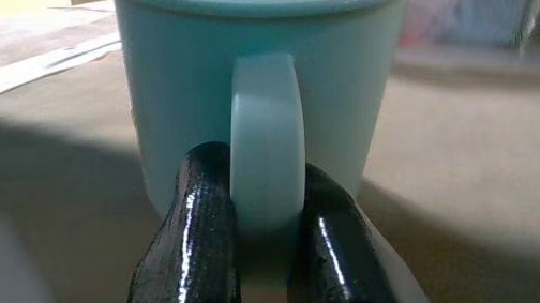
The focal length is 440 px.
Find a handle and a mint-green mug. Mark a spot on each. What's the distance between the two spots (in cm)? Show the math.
Handle: at (267, 123), depth ≈ 7.0 cm
Mint-green mug: at (259, 31), depth ≈ 8.3 cm
Difference in the image plane ≈ 1.8 cm
Depth difference = 8.3 − 7.0 = 1.3 cm
Distance = √(difference in the image plane² + depth difference²) = √(1.8² + 1.3²) = 2.2 cm
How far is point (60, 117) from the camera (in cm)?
20.2
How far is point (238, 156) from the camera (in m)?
0.069
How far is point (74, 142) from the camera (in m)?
0.193
